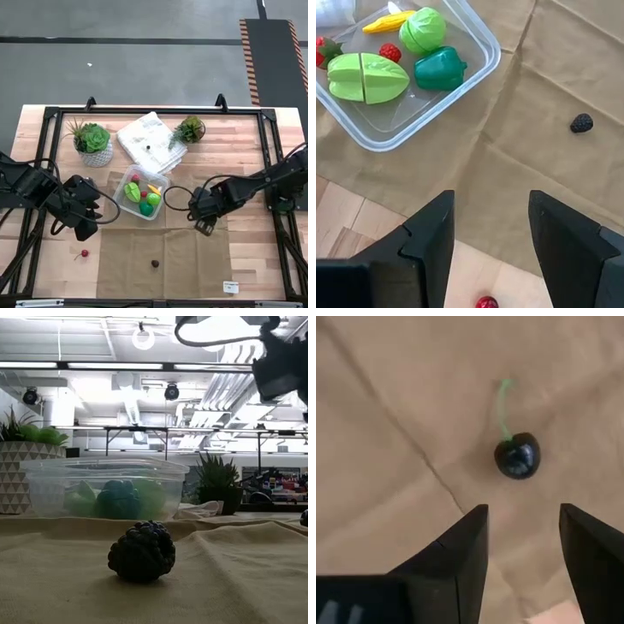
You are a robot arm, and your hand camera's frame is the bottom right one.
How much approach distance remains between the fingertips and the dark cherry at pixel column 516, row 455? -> 0.048 metres ahead.
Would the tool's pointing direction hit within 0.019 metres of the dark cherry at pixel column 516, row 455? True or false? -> true
